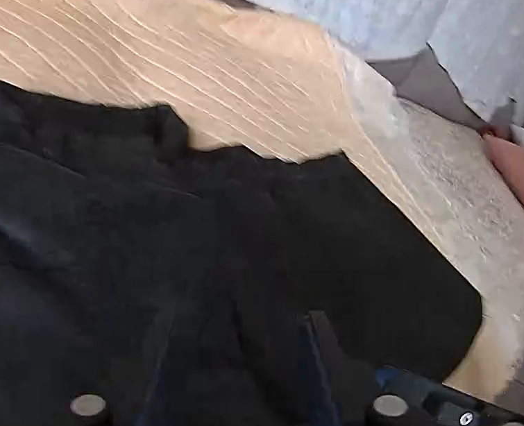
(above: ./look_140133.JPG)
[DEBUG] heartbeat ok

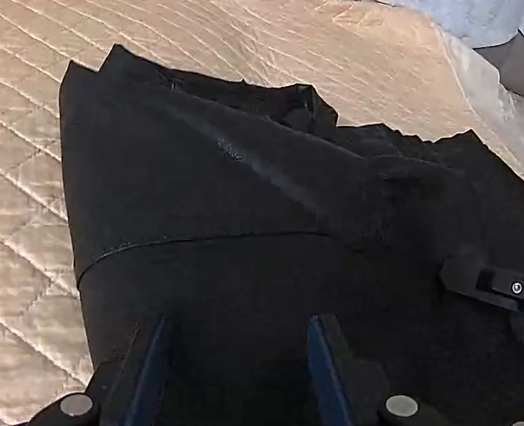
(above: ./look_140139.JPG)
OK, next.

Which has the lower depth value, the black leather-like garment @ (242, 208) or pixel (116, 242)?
pixel (116, 242)
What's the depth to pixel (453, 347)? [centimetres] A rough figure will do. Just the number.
18
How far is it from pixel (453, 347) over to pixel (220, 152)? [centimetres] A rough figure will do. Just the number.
14
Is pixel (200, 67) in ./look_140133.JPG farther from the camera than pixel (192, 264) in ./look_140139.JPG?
Yes.
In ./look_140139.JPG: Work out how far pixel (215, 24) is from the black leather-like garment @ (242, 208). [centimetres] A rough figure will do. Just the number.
30
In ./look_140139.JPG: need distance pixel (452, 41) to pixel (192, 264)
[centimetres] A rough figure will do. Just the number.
61
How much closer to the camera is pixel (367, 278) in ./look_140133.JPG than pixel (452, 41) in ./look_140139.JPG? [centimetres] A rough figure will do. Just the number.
22
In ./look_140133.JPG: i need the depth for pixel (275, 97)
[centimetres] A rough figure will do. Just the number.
52
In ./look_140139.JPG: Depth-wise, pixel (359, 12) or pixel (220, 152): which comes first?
pixel (220, 152)
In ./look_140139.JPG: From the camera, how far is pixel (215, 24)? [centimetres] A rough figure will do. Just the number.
41
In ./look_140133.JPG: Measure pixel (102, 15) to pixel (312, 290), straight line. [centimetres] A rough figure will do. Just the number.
38
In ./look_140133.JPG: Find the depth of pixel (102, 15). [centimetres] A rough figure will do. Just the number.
43
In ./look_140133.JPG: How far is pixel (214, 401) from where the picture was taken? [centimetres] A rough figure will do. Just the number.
21
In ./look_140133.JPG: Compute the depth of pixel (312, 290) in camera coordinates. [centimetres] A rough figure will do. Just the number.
32
